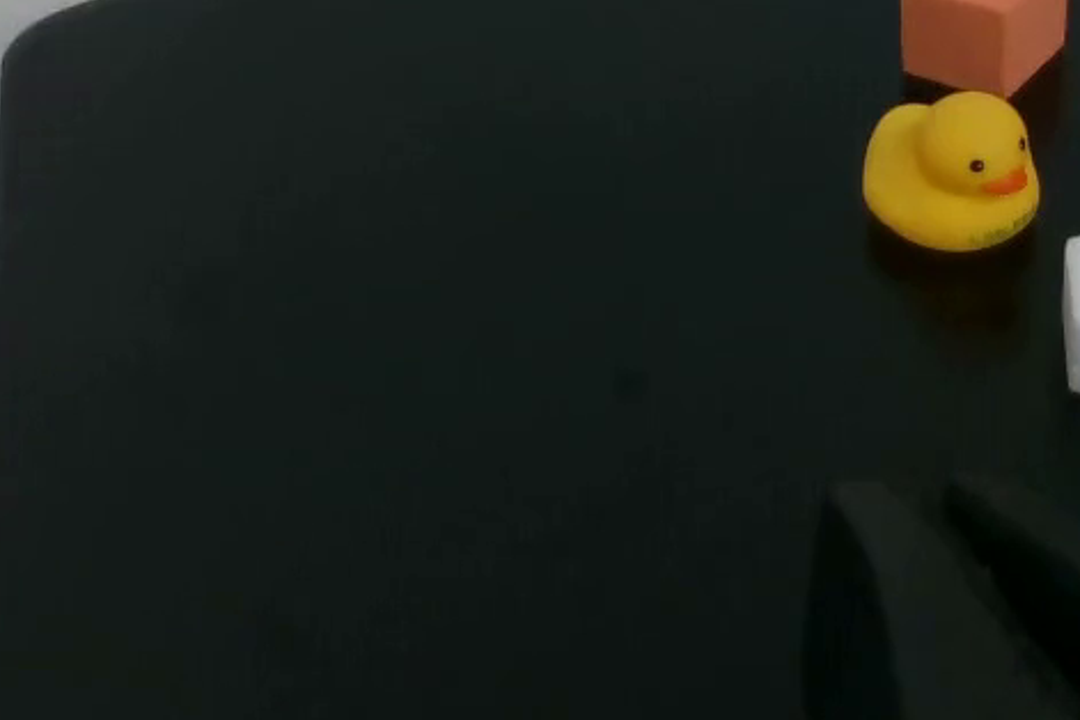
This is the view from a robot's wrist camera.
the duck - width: 5 cm
